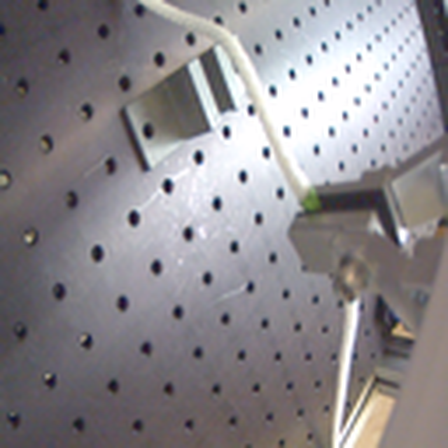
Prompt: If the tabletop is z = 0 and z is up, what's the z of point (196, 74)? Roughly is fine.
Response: 0.03 m

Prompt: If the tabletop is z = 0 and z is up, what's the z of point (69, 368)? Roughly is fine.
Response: 0.00 m

